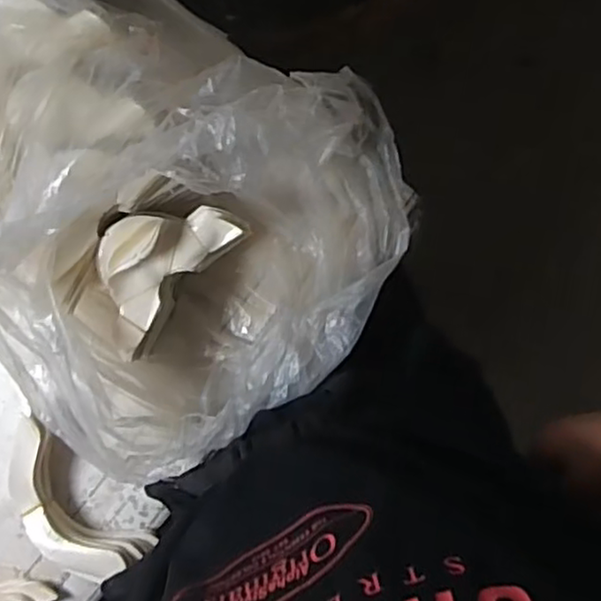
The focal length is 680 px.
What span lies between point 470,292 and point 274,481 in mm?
1358

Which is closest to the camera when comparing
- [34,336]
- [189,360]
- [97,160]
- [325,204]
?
[97,160]

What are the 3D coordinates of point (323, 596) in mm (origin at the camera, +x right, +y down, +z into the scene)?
(10, 131, 316)

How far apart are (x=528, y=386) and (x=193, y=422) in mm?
1381

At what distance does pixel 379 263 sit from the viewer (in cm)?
55.9

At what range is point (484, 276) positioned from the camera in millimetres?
1684

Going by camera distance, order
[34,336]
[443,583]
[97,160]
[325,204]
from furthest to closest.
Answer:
[325,204] > [34,336] > [97,160] > [443,583]

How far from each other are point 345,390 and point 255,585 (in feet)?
0.64

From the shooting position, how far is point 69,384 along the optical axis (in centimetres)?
52.7

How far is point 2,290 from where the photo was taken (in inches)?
19.77

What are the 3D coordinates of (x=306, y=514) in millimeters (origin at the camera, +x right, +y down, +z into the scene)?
(2, 116, 383)

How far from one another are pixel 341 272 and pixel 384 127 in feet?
0.40

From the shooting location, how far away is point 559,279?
171.8 centimetres

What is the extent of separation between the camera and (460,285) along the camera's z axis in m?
1.73

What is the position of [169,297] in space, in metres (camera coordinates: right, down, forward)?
(-0.125, -0.003, 0.640)

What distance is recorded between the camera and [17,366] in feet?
1.69

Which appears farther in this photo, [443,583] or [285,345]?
[285,345]

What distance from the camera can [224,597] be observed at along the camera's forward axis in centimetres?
35.9

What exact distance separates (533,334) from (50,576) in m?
1.39

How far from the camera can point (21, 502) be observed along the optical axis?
60.0cm

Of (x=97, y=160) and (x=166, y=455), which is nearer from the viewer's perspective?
(x=97, y=160)

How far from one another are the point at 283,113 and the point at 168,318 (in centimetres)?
25.8

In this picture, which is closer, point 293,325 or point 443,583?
point 443,583
